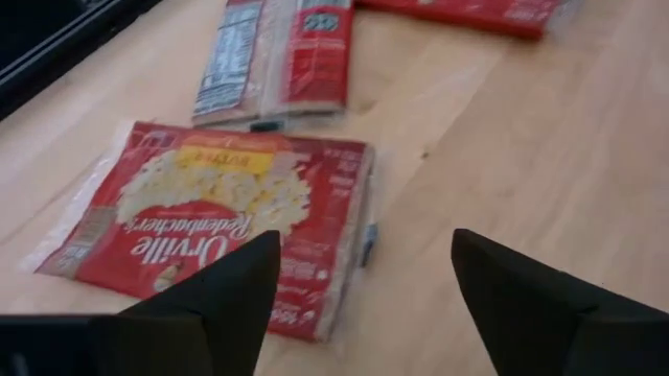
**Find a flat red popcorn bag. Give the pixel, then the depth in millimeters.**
(214, 221), 172 millimeters

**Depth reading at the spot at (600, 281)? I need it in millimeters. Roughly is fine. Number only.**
139

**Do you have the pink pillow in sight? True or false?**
False

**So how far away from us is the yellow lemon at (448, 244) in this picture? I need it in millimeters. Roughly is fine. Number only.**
Can't see any yellow lemon

